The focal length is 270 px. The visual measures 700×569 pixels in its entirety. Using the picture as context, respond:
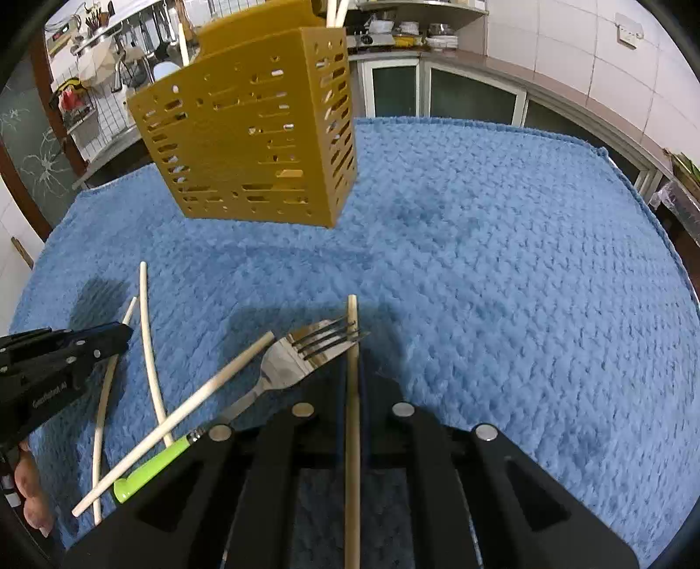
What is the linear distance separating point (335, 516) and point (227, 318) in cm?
12.1

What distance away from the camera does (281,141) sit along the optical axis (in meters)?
0.133

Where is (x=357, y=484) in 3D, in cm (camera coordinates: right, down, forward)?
(0.3, 8.2, 9.1)

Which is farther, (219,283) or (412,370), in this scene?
(219,283)

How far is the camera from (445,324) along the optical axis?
0.133m

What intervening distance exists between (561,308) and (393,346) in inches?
4.37

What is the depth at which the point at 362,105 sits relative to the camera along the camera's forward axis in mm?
973

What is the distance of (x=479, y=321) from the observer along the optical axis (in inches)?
5.18

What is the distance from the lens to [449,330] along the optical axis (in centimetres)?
13.1

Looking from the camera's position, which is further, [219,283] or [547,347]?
[219,283]

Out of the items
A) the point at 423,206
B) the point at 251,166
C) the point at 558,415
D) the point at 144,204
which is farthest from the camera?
the point at 144,204

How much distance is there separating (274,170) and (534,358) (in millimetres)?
185

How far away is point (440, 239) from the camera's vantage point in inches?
6.53

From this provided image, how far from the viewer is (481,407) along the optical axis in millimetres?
107

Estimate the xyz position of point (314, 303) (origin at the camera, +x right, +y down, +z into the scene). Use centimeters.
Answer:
(-2.0, 0.9, 14.7)

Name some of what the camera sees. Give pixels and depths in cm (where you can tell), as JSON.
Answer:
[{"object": "green handle", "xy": [149, 471]}, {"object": "towel", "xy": [503, 263], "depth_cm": 15.1}, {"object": "fork", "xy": [285, 368], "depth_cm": 11.2}]

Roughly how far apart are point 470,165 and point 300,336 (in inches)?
8.44

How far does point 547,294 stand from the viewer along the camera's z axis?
135 millimetres
